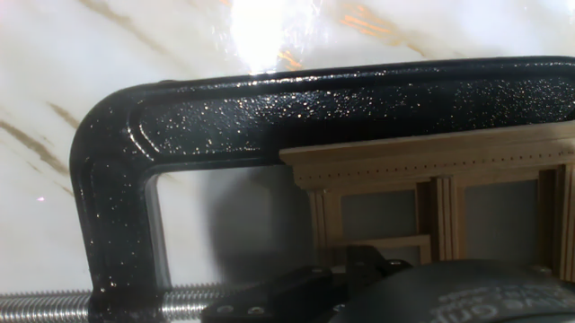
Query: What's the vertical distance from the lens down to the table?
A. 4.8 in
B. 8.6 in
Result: B. 8.6 in
